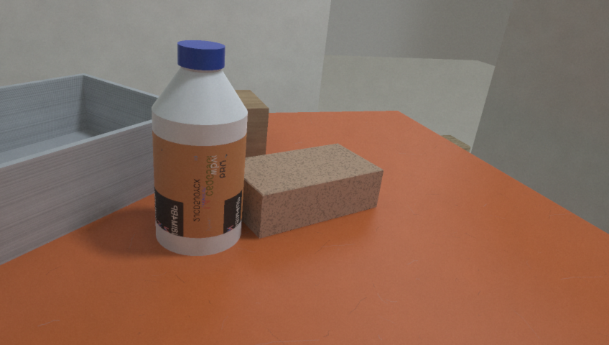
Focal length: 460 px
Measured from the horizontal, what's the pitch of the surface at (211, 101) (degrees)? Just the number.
56
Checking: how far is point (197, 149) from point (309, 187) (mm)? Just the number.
103
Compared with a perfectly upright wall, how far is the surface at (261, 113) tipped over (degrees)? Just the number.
0
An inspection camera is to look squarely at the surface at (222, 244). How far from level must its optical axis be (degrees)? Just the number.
0
